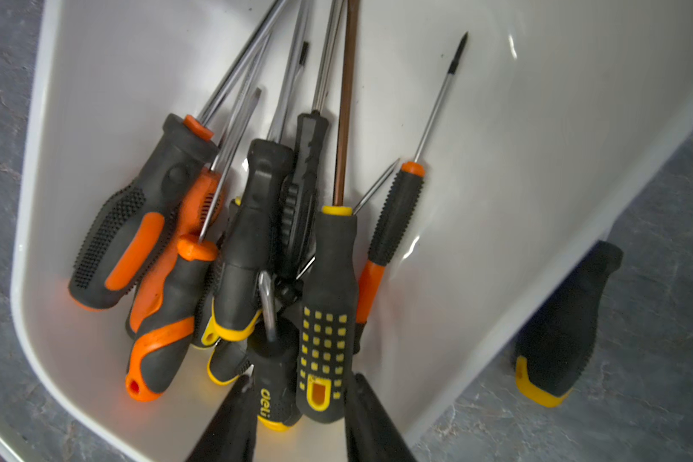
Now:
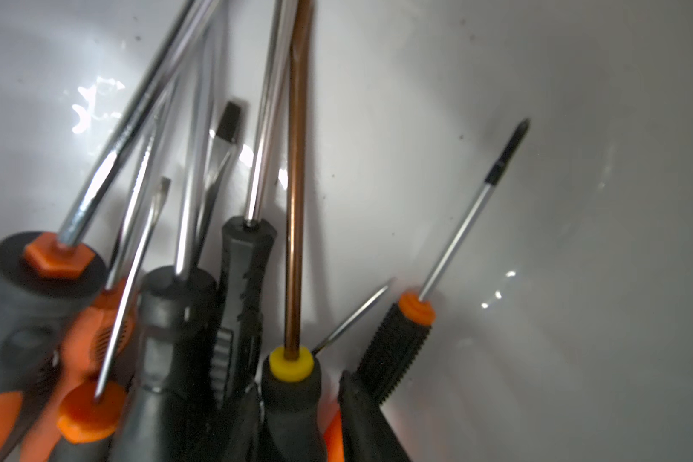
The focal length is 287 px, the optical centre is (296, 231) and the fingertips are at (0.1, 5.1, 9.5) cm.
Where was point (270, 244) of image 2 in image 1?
[326, 127]
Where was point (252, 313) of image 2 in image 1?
[312, 177]
